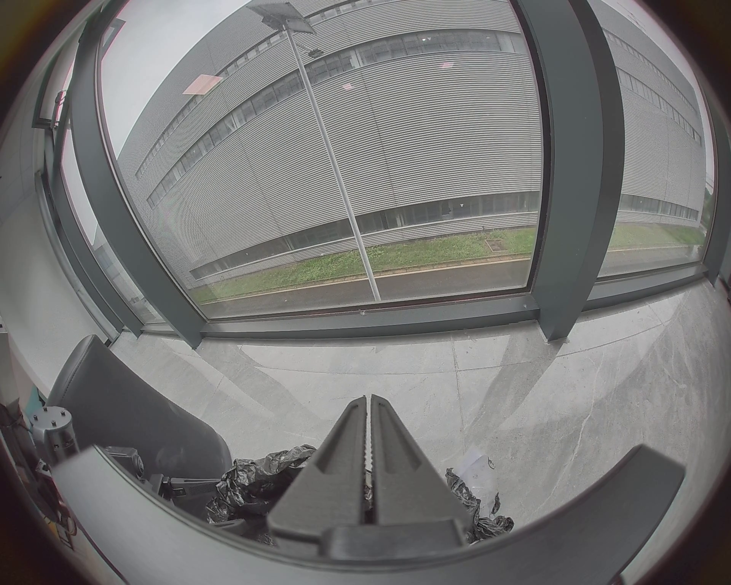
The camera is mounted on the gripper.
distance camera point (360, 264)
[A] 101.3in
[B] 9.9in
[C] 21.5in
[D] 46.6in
C
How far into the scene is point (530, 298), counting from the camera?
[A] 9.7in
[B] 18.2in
B
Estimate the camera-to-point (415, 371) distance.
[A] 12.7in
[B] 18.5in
B
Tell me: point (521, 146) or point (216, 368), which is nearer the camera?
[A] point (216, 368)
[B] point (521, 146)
B
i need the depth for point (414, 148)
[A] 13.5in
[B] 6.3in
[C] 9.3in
A
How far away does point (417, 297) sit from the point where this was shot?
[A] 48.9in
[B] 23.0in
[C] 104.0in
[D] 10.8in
B
